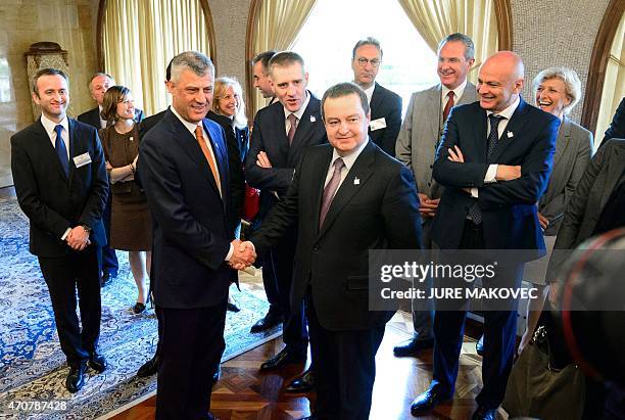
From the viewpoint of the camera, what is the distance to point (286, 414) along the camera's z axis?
2.61 metres

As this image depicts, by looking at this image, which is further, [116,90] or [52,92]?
[116,90]

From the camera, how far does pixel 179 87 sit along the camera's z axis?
2008mm

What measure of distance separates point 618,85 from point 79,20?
8.17 metres

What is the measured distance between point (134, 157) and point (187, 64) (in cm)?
178

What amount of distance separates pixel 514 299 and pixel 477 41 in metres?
2.50

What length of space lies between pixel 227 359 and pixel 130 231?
118 cm

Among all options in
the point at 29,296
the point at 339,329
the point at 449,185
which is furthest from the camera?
the point at 29,296

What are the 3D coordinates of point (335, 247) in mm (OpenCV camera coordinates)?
(90, 148, 1974)

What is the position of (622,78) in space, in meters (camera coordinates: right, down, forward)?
(2.10, -0.89, 3.41)

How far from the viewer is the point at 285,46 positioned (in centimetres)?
540

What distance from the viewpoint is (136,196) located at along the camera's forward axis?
3641 mm

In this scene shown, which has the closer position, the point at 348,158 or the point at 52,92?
the point at 348,158

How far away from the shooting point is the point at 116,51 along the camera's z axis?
7.95 metres

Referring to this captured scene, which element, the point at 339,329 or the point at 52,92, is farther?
the point at 52,92

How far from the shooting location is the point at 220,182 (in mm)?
2195

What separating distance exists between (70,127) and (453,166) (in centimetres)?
204

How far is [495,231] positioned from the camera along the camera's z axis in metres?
2.29

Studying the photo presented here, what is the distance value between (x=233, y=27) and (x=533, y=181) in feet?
15.1

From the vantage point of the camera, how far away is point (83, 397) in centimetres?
279

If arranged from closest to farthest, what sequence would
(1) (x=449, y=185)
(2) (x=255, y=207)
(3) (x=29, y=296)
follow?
(1) (x=449, y=185), (2) (x=255, y=207), (3) (x=29, y=296)

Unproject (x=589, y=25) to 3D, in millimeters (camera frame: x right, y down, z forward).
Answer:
(1876, -1251, 3398)

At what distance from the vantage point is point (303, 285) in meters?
2.10
